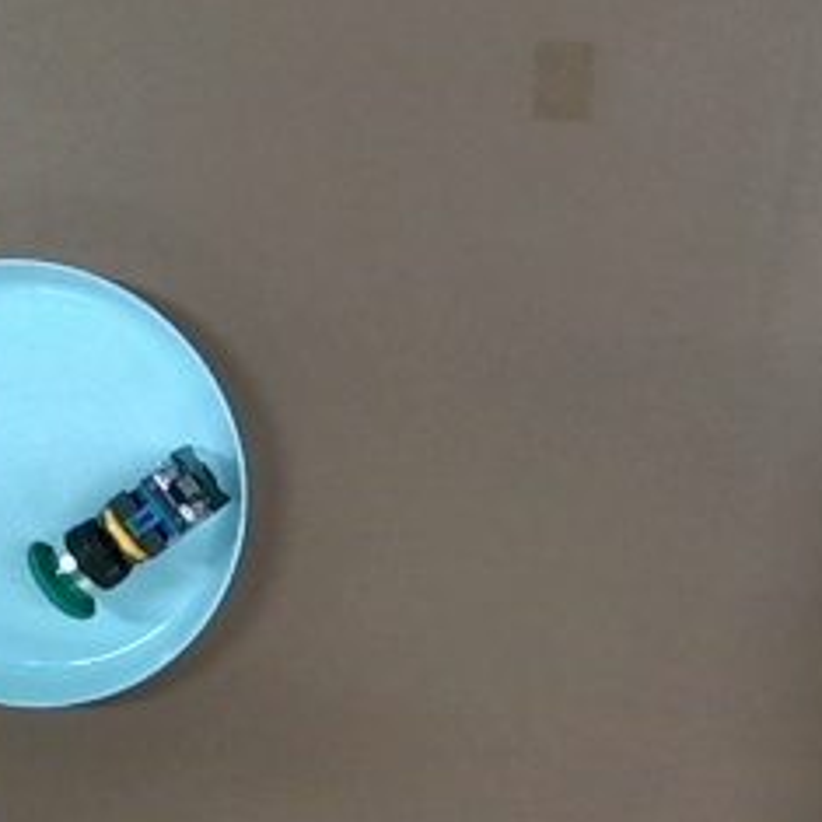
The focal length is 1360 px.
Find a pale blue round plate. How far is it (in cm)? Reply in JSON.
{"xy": [8, 390], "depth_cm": 56.4}
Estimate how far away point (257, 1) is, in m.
0.535
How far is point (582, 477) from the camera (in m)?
0.561
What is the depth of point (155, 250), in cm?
55.4
